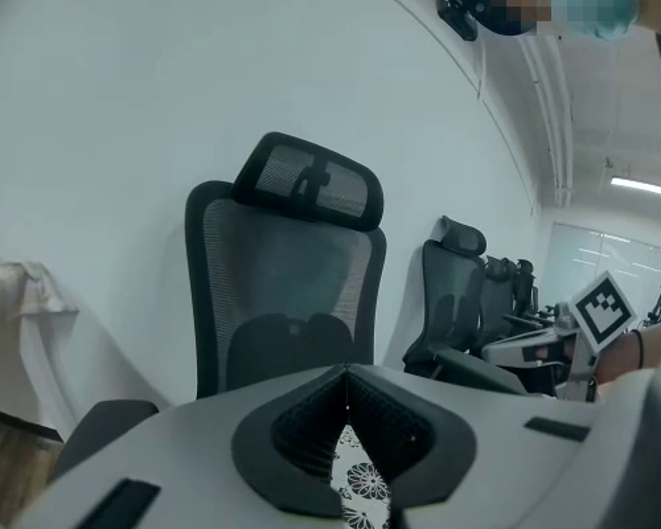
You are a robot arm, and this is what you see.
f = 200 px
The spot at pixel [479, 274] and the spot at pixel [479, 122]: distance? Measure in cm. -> Approx. 101.8 centimetres
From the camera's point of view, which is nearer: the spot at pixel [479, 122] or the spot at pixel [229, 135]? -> The spot at pixel [229, 135]
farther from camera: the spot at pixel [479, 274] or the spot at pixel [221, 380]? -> The spot at pixel [479, 274]
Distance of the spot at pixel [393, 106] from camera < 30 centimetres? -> No
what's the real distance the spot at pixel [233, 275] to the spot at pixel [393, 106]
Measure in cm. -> Approx. 80.0 centimetres
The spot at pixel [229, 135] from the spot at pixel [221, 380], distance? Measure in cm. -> Approx. 54.9 centimetres
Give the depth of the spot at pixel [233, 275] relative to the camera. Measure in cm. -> Approx. 38.4 centimetres
